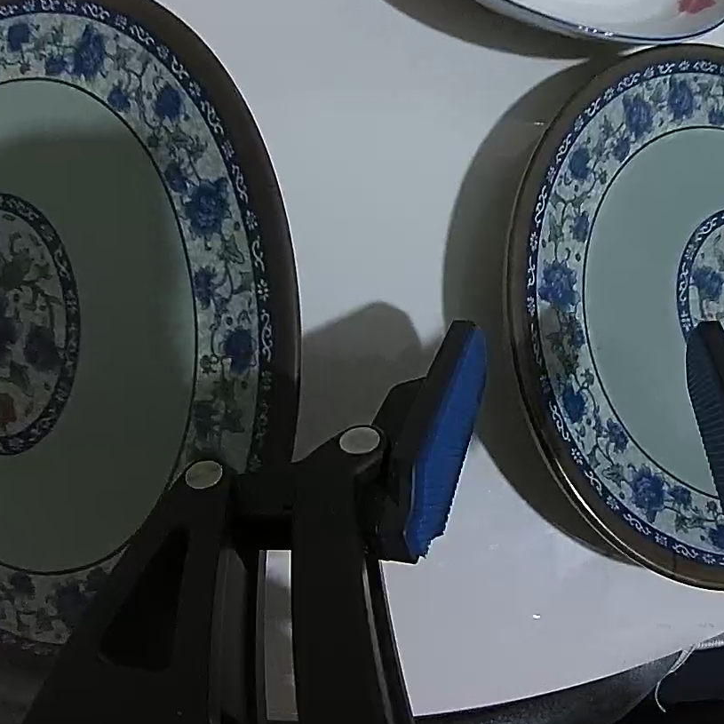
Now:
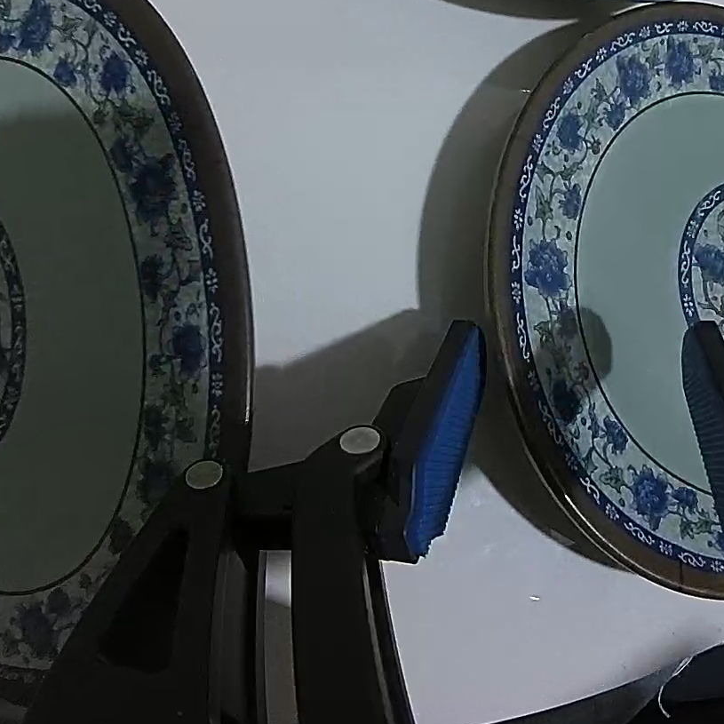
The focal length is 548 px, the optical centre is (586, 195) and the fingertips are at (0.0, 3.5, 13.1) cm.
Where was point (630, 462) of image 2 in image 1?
[630, 460]
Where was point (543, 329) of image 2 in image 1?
[554, 339]
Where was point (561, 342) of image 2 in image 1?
[570, 351]
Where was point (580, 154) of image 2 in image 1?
[589, 184]
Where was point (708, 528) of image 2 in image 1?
[701, 523]
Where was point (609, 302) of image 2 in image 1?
[614, 317]
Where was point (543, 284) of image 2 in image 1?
[554, 299]
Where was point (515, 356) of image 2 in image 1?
[529, 363]
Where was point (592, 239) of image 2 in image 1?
[599, 260]
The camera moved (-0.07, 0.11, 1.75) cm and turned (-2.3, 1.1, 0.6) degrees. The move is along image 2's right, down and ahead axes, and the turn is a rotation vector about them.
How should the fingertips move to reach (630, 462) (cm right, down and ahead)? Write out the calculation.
Same point in image 1: (630, 460)
Lens distortion: large, but it mostly cancels out here
Corrected for the turn = (630, 460) rotated by (2.3, -1.1, -0.6) degrees = (621, 433)
Disparity in y = 433 − 462 = -29 px
Pixels from centre = 433 − 195 = 238 px
Depth = (focal length × move down − pixels from centre × move ahead) ÷ disparity = (548 × 0.11 − 238 × 1.75) ÷ (-29) = (60.28 − 416.5) ÷ (-29) = -356.22 ÷ (-29) = 12.3 cm
Right of the camera ≈ 1.1 cm
Down from the camera ≈ 6.6 cm
From the fingertips = (right, down, depth) − fingertips = (1.1, 6.6, 12.3) − (0.0, 3.5, 13.1) = (1.1, 3.1, -0.8) cm
Between the fingers? no
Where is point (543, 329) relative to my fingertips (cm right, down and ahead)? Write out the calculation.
Same point in image 1: (554, 339)
Lens distortion: small
Corrected for the turn = (554, 339) rotated by (2.3, -1.1, -0.6) degrees = (545, 316)
Disparity in y = 316 − 329 = -13 px
Pixels from centre = 316 − 195 = 121 px
Depth = (focal length × move down − pixels from centre × move ahead) ÷ disparity = (548 × 0.11 − 121 × 1.75) ÷ (-13) = (60.28 − 211.75) ÷ (-13) = -151.47 ÷ (-13) = 11.7 cm
Right of the camera = (x − centre x) × depth ÷ focal length = (543 − 586) × 11.7 ÷ 548 = -0.9 cm
Down from the camera = (y − centre y) × depth ÷ focal length = (329 − 195) × 11.7 ÷ 548 = 2.9 cm
From the fingertips = (right, down, depth) − fingertips = (-0.9, 2.9, 11.7) − (0.0, 3.5, 13.1) = (-0.9, -0.6, -1.4) cm
Between the fingers? yes
